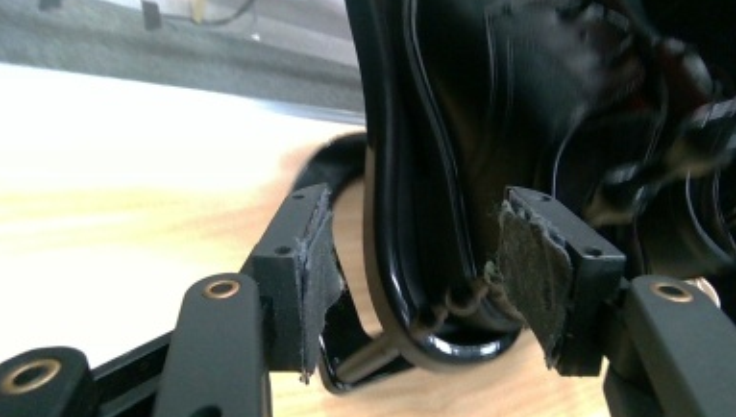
**Is it point (341,246) or point (479,158) that's farther from the camera? Answer in JSON.**
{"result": "point (341,246)"}

**Okay, point (64,31) versus point (260,202): which one's closer to the camera? Answer in JSON.**
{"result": "point (260,202)"}

**Can you estimate how far point (260,202) is from point (479,158)? (in inches) Answer in JSON.**
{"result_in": 8.0}

